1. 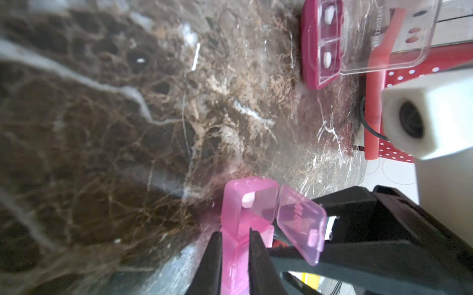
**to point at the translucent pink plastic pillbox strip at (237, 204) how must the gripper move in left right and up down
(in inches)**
0.1 right; 0.8 up

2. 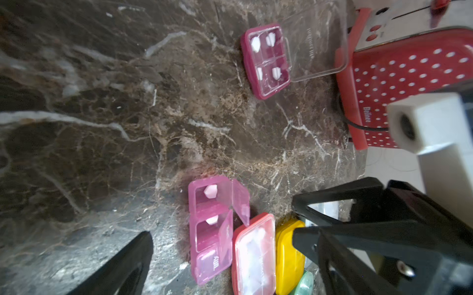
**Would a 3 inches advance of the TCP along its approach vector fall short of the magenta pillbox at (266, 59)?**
yes

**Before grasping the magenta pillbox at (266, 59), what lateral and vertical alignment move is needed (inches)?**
1.5 right; 3.4 up

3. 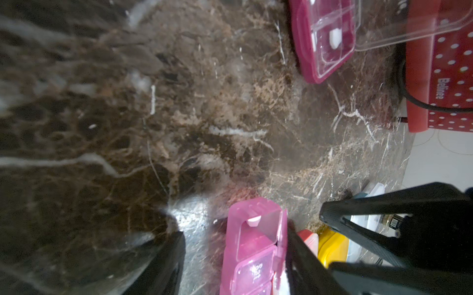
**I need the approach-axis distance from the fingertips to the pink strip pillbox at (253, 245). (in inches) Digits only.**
0.3

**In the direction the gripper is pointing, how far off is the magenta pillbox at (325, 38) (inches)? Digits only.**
3.7

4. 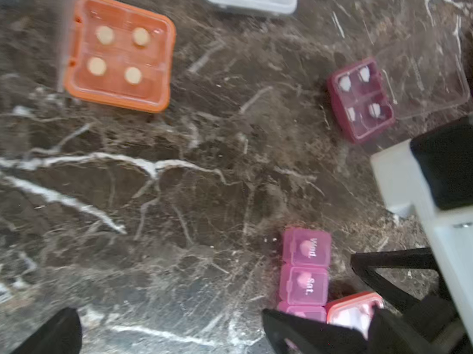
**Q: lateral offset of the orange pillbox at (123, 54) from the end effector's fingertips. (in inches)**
2.8 left

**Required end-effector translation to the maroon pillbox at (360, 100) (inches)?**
5.5 right; 0.3 up; 9.0 forward

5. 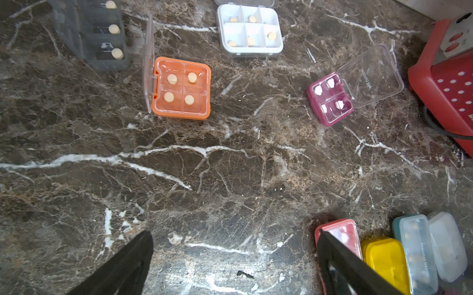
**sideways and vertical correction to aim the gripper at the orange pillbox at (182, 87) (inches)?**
2.6 left; 2.2 up

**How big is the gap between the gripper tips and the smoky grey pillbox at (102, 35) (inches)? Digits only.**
9.4

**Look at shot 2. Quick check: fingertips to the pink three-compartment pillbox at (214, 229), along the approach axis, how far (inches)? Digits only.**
1.9

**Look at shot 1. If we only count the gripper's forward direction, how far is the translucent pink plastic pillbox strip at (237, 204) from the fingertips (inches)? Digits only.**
0.3

